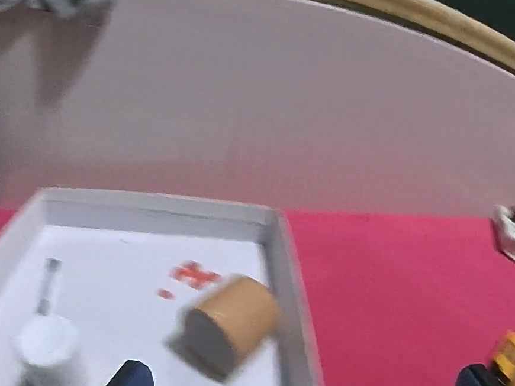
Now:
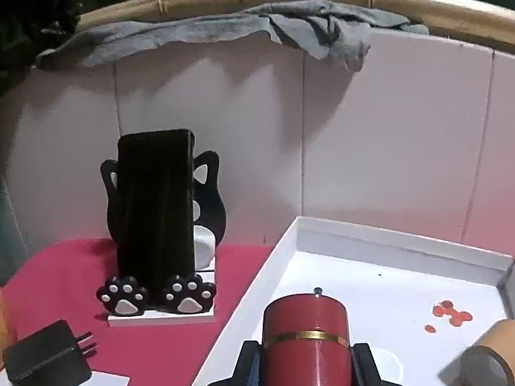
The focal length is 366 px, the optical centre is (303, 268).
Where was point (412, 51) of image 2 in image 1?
[166, 1]
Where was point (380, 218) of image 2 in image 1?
[134, 174]
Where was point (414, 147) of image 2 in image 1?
[164, 98]
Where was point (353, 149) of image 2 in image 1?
[102, 105]
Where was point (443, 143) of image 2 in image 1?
[196, 93]
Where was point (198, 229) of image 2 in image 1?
out of view
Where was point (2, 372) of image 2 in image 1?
out of view
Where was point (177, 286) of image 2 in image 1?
out of view
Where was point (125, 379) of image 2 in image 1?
out of view
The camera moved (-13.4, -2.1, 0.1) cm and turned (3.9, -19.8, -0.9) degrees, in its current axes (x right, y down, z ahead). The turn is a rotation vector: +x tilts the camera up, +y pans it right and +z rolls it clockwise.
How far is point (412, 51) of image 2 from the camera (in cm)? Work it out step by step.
In image 1: (166, 1)
Lens distortion: too large to triangulate
Depth by eye: about 29.9 cm
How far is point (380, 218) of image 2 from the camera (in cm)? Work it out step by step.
In image 1: (134, 174)
Lens distortion: too large to triangulate
Depth by eye: about 39.9 cm
